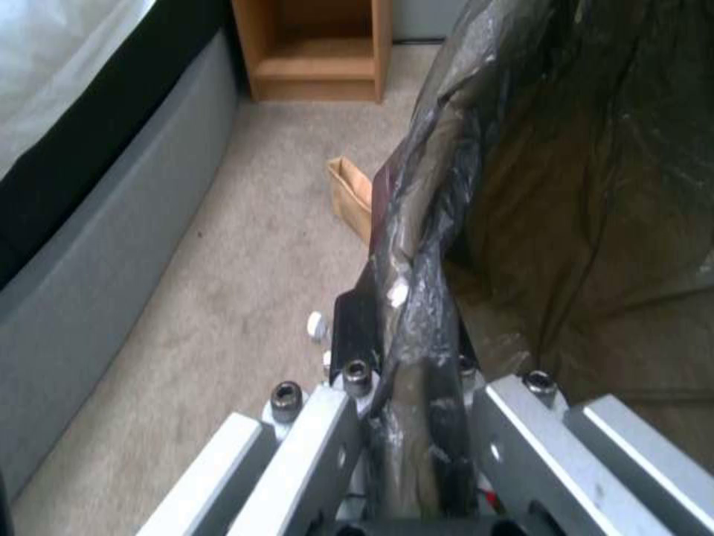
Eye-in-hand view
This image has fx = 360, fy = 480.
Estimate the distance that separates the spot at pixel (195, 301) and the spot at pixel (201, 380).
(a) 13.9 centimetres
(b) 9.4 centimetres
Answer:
(a)
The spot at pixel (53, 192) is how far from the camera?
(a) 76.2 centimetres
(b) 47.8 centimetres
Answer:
(b)
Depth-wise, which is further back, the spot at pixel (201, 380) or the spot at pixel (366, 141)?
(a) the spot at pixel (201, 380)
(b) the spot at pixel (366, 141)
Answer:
(b)
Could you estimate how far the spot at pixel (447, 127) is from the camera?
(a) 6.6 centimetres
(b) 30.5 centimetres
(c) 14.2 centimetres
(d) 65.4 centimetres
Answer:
(c)
